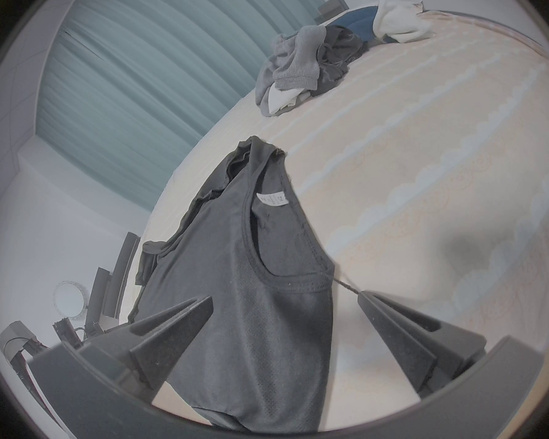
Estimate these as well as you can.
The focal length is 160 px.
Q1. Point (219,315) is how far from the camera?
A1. 15 cm

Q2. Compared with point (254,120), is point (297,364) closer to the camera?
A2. Yes

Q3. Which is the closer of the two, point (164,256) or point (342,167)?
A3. Point (342,167)

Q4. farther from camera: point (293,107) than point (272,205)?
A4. Yes

